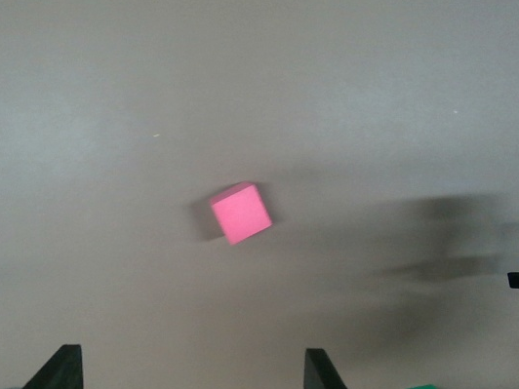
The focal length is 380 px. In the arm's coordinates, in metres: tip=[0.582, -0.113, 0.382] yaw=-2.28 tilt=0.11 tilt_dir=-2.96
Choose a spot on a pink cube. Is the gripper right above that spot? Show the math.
Pink cube: at (241, 213)
Where the gripper would land: (188, 228)
Error right in the image: about 0.069 m
Error up in the image: about 0.027 m
Image right, in the arm's axes = (cos(yaw), sin(yaw)) = (cos(-2.28), sin(-2.28)) = (-0.651, -0.759)
Image up, in the arm's axes = (-sin(yaw), cos(yaw)) = (0.759, -0.651)
Move = error right * image right + error up * image up = 0.069 * (-0.651, -0.759) + 0.027 * (0.759, -0.651) = (-0.024, -0.070) m
Target = tip + move = (0.582, -0.113) + (-0.024, -0.070) = (0.558, -0.183) m
Length of the move = sqrt((-0.024)^2 + (-0.070)^2) = 0.074 m
Lined up (within 0.02 m)? 0.074 >= 0.02, so no
